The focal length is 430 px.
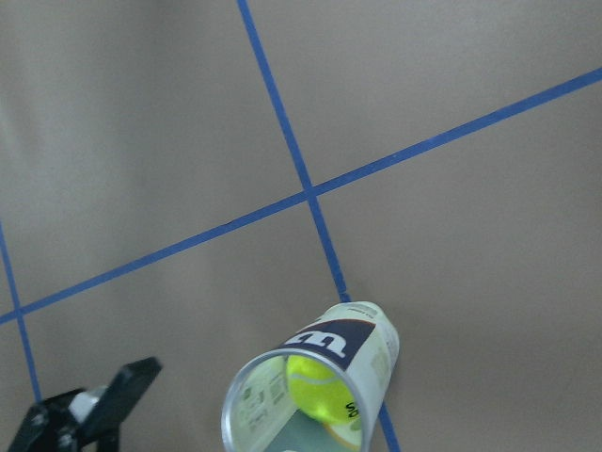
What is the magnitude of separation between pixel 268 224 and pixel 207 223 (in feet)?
0.232

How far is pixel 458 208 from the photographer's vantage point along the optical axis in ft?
1.286

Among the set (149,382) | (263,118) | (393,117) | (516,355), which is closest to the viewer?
(149,382)

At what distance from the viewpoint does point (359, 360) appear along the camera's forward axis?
0.871 feet

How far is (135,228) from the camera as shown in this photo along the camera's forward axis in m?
0.494

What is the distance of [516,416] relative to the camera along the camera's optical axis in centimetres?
37.2

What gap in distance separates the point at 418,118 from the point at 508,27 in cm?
10.9

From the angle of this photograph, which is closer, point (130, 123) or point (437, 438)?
point (437, 438)

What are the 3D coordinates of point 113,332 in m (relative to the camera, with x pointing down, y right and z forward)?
(0.125, -0.216, 0.498)

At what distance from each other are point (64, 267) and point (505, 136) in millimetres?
503

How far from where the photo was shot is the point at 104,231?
0.507 m

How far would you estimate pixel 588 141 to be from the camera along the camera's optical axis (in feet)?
1.194

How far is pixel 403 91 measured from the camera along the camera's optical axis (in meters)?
0.410

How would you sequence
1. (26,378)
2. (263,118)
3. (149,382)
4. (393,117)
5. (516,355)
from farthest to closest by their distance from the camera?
(26,378) > (263,118) > (393,117) > (516,355) > (149,382)

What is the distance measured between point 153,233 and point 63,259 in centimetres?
13.1

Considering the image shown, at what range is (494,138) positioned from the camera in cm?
38.5

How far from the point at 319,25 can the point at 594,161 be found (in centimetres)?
28.1

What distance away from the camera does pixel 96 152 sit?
514 millimetres

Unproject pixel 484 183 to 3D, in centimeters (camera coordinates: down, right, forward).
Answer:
(-3.7, 16.3, 38.6)

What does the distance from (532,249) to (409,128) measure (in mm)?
152

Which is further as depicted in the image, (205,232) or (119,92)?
(119,92)

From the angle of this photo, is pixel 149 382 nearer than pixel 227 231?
Yes

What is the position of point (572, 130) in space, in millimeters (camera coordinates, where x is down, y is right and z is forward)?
(-80, 230, 368)
